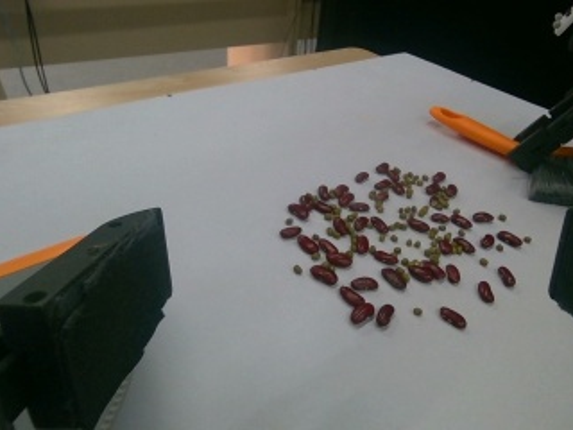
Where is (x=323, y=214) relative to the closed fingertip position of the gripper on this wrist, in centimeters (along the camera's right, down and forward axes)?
(0.7, -0.3, 16.3)

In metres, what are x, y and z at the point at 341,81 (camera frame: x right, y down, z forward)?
(0.070, -0.169, 0.488)

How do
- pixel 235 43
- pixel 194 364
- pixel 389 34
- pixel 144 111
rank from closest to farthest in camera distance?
pixel 194 364
pixel 144 111
pixel 389 34
pixel 235 43

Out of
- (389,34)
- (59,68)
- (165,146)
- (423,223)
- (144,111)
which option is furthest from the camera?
(59,68)

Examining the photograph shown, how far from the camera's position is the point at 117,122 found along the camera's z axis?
35.7cm

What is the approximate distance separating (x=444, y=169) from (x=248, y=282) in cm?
21.2

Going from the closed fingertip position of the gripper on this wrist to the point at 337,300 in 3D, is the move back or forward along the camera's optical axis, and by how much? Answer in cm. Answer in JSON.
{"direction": "forward", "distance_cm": 10.4}

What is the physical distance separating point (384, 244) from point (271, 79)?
29.5 cm

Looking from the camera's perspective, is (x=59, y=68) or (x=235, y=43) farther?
(x=235, y=43)

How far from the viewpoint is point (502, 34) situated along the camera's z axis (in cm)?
79.7

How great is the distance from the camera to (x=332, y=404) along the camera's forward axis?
168mm

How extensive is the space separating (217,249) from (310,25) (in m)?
1.617

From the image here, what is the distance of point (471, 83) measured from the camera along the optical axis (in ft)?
1.726

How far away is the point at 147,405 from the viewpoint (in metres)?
0.165

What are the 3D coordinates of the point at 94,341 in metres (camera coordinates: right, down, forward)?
(-0.031, 0.021, 0.066)

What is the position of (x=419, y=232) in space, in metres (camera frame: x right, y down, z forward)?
(0.093, 0.012, 0.265)

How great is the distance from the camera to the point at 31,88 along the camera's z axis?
132.1 centimetres

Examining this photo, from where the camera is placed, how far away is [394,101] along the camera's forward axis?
448 mm

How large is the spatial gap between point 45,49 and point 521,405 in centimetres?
152.3

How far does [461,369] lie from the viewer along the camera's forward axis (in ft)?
0.602

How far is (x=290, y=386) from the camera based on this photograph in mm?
174

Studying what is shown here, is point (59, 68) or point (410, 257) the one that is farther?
point (59, 68)

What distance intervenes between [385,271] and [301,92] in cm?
28.4

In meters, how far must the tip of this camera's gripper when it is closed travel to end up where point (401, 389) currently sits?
0.107

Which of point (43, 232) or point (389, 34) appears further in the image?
point (389, 34)

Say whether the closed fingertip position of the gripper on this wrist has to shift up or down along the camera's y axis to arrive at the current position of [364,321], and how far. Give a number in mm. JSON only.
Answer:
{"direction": "down", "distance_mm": 55}

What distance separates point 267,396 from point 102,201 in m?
0.175
